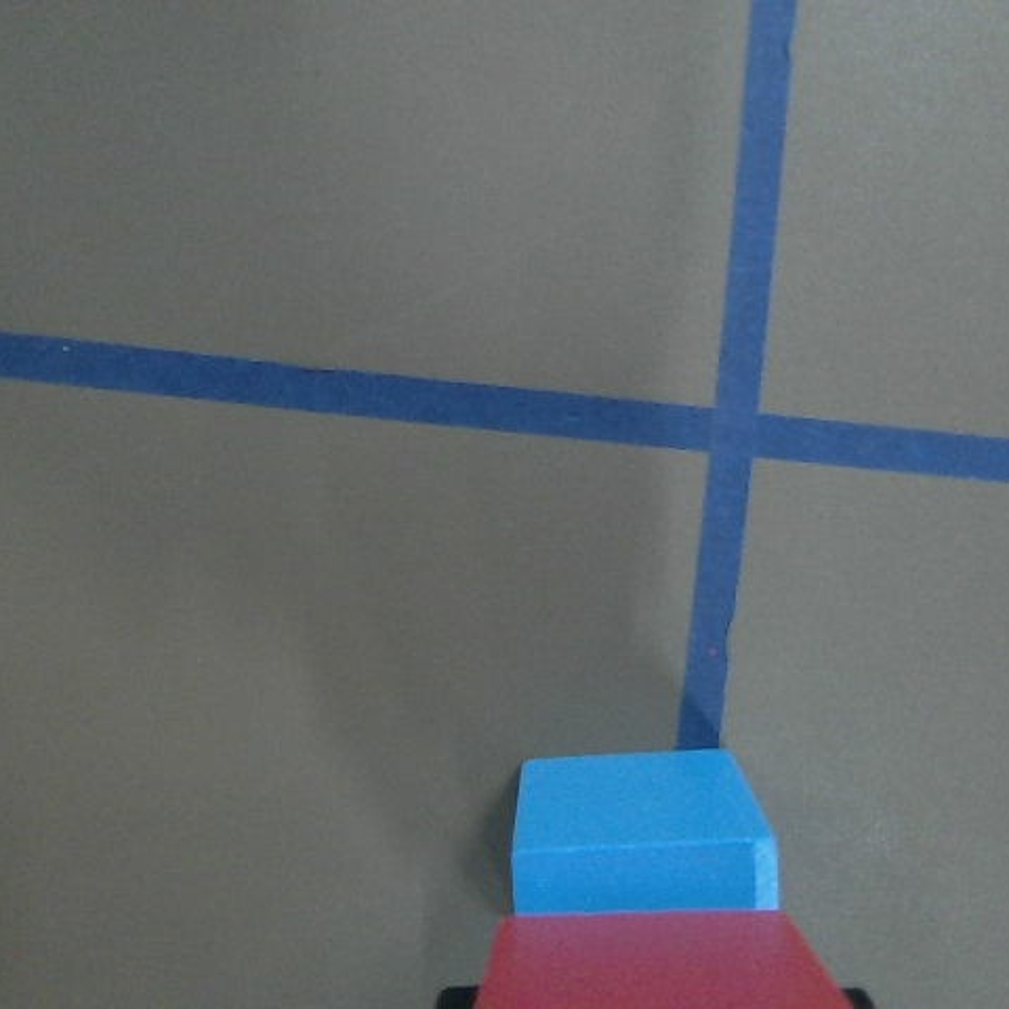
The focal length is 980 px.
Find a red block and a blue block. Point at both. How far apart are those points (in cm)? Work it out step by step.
Red block: at (675, 957), depth: about 14.9 cm
Blue block: at (629, 831), depth: about 17.9 cm
Gap in the image plane: about 1.1 cm
Depth gap = 17.9 - 14.9 = 3.0 cm
Straight-line distance = sqrt(gap in the image plane^2 + depth gap^2) = sqrt(1.1^2 + 3.0^2) = 3.2 cm
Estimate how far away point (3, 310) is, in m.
0.210
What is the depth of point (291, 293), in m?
0.212
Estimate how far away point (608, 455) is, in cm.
21.8
